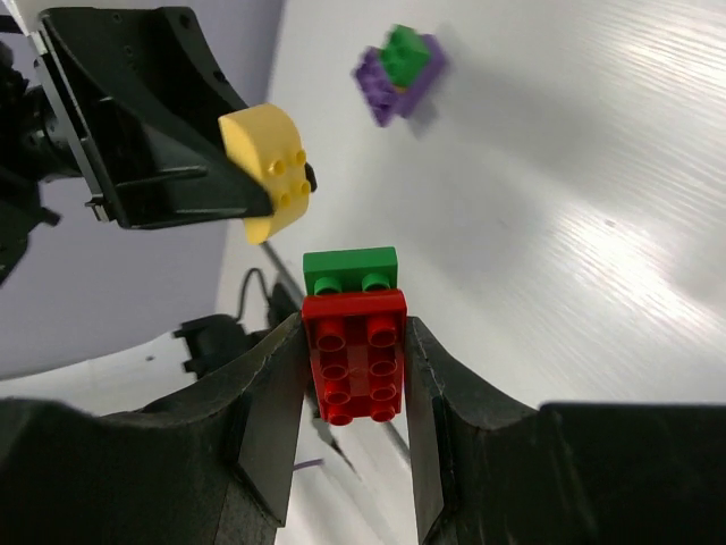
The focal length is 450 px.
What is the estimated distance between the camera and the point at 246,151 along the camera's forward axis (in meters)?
0.199

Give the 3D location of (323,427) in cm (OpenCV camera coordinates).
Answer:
(-6.3, 20.4, 57.8)

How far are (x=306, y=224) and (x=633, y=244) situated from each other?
15.34 inches

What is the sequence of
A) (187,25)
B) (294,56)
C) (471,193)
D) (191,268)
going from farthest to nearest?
(191,268) → (294,56) → (471,193) → (187,25)

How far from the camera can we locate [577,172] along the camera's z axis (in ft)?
0.896

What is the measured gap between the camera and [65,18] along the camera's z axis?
0.186 meters

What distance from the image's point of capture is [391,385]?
154 mm

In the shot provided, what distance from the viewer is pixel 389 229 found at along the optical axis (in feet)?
1.409

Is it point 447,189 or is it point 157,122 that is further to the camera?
point 447,189

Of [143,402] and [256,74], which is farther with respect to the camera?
[256,74]

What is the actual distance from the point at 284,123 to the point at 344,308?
11.6 centimetres

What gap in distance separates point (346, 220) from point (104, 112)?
0.985ft

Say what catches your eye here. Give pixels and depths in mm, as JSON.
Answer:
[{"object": "red brick", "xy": [354, 355], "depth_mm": 145}, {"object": "green brick", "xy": [349, 269], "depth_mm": 147}]

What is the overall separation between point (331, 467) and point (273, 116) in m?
0.483

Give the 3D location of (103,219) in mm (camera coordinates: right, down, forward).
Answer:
(-139, -26, 229)

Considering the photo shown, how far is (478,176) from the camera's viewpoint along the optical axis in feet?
1.105

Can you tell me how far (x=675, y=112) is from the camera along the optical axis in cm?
22.8

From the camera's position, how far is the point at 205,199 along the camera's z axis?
0.709 ft
